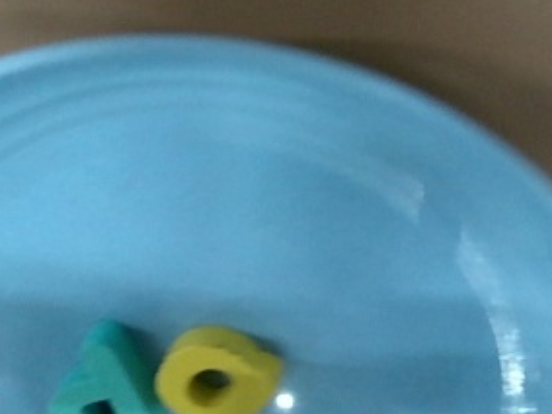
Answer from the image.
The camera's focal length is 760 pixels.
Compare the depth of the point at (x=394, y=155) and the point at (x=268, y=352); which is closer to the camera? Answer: The point at (x=394, y=155) is closer to the camera.
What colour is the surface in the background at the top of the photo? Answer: Brown
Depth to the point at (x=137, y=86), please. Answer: I'd say 14.6 cm.
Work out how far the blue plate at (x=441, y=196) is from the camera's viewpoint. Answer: I'd say 15.2 cm.
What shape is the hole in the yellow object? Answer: Round
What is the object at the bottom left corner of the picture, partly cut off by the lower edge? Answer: A green piece shaped like a letter A
